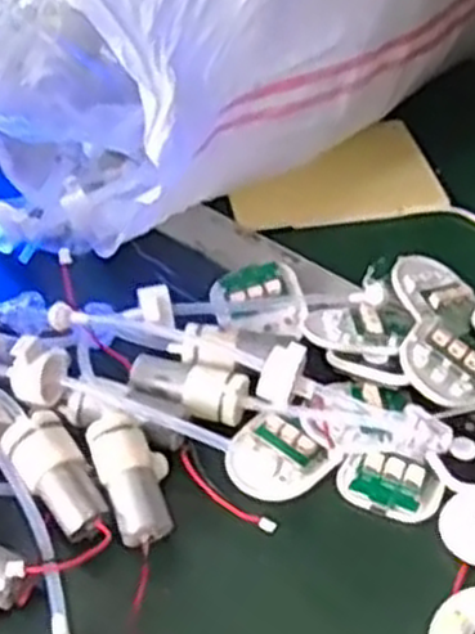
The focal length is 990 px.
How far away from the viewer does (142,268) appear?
584 millimetres

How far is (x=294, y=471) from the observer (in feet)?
1.584

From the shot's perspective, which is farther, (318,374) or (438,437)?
(318,374)

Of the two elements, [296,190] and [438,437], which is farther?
[296,190]

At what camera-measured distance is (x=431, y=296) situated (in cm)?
55.3

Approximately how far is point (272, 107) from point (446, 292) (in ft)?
0.478

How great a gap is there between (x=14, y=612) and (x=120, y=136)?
267mm

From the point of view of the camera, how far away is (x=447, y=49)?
65.1cm

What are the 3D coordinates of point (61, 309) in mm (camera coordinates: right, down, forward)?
(-93, -4, 522)

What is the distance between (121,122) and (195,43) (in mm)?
59

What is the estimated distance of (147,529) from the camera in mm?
446

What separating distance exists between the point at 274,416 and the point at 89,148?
22.4 cm

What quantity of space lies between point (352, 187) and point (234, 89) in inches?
6.34

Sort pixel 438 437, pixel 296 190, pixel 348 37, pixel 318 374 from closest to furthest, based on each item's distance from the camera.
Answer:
pixel 438 437, pixel 318 374, pixel 348 37, pixel 296 190

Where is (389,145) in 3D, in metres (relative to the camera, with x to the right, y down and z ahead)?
(0.107, -0.120, 0.706)

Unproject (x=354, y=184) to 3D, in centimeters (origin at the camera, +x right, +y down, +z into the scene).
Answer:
(8.1, -9.1, 69.5)

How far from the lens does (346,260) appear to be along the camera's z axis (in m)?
0.654

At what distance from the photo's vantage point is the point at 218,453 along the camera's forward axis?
48.9 cm

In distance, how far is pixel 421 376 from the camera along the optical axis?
1.631ft

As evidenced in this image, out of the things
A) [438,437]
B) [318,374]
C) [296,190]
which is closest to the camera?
[438,437]

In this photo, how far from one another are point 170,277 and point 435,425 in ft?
0.635

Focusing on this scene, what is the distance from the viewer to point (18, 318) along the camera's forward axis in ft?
1.749

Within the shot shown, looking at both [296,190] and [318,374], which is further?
[296,190]
